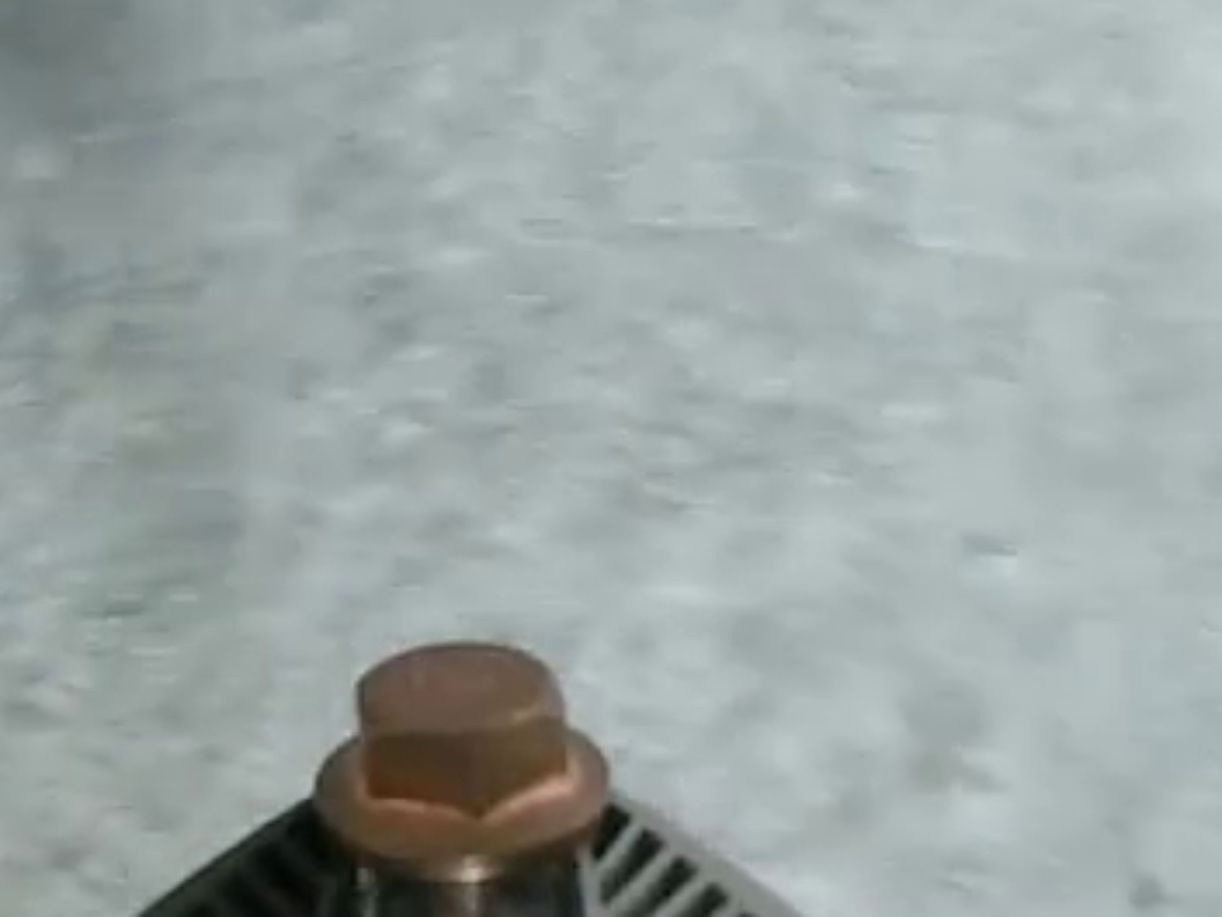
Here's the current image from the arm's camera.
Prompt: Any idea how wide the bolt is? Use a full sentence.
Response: A grasp on the bolt requires a jaw opening of about 1.9 centimeters.

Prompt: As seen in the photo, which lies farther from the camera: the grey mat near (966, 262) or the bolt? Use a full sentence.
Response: Of the grey mat and the bolt, the one sitting further away is the grey mat.

